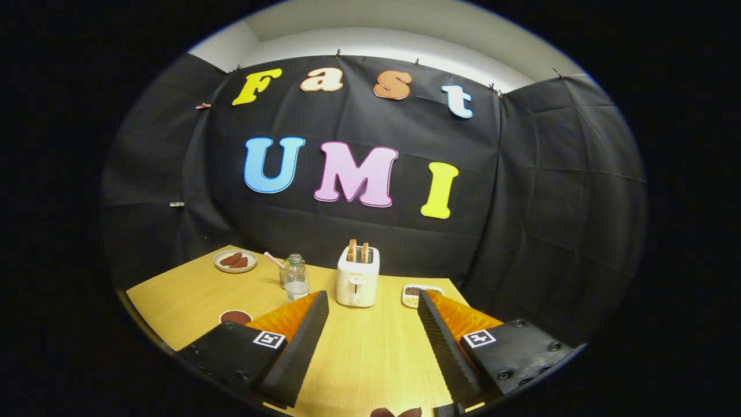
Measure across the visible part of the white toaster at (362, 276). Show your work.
Physical span ≈ 11.4 cm
Endpoints: (337, 275), (377, 277)
Span in the image = √((377 − 337)² + (277 − 275)²) = 40 px
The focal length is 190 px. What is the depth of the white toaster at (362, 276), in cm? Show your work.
Distance from the camera = focal length × physical span ÷ span in the image = 190 × 11.4 ÷ 40 = 54.1 cm
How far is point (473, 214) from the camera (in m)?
0.862
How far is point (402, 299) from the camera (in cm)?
57.7
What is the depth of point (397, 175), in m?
0.809
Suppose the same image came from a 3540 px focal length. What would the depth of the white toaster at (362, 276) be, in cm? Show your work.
Distance from the camera = focal length × physical span ÷ span in the image = 3540 × 11.4 ÷ 40 = 1008.9 cm
